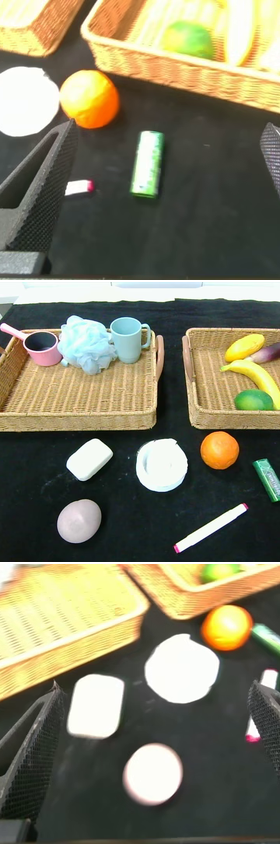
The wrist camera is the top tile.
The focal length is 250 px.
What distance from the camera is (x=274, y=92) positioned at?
0.295 meters

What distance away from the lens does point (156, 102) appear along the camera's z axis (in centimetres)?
36.5

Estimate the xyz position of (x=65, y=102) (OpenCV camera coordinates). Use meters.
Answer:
(-0.091, -0.047, 0.317)

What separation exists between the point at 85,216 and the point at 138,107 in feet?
0.539

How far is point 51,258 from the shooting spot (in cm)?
30.3

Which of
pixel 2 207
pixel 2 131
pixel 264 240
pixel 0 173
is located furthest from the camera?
pixel 2 131

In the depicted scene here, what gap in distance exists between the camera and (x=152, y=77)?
1.209 ft

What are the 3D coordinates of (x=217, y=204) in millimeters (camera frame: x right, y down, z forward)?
(92, 76, 294)

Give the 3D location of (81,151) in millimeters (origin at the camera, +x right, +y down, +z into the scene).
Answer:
(-81, 16, 354)

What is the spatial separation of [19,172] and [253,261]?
0.873 ft

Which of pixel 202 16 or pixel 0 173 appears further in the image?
pixel 202 16

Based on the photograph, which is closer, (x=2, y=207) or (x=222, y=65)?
(x=2, y=207)

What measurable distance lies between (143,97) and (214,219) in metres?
0.193

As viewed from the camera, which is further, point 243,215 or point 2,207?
point 243,215

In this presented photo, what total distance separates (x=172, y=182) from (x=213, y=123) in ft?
0.320

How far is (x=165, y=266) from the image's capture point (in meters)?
0.277

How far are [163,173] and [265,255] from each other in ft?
0.477

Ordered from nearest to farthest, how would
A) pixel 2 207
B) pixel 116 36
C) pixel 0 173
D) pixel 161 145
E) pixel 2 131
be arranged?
pixel 2 207 → pixel 161 145 → pixel 0 173 → pixel 2 131 → pixel 116 36

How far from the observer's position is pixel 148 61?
340mm

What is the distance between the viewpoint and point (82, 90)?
0.310m

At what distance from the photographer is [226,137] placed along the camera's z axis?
1.067 feet

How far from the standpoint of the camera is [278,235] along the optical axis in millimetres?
269

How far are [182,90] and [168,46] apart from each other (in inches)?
2.54
